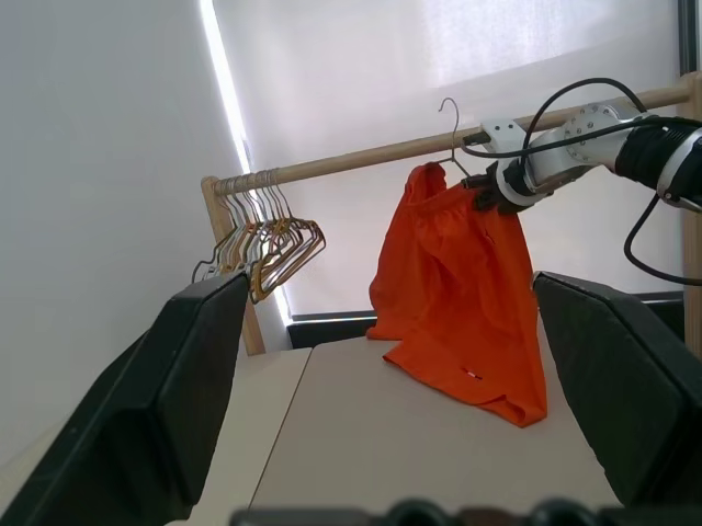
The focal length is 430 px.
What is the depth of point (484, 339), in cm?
60.2
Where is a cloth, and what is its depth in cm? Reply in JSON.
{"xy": [452, 295], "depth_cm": 67.0}
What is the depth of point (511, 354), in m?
0.56
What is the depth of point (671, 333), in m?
0.07
